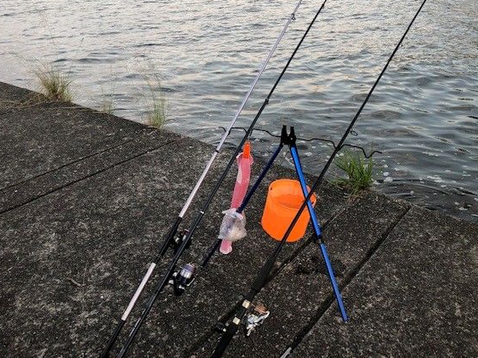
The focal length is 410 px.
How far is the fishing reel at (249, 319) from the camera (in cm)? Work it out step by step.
Opposite edges: (216, 331), (265, 307)
Physical size ~ 28.6 cm
Size in the image = sqrt((265 - 216)**2 + (331 - 307)**2) = 55 px
Distance = focal length * physical size / size in the image = 410 * 28.6 / 55 = 213.2 cm
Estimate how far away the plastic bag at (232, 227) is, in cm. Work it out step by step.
Opposite edges: (232, 208), (232, 242)
Physical size ~ 20.6 cm
Size in the image = 242 - 208 = 34 px
Distance = focal length * physical size / size in the image = 410 * 20.6 / 34 = 248.4 cm
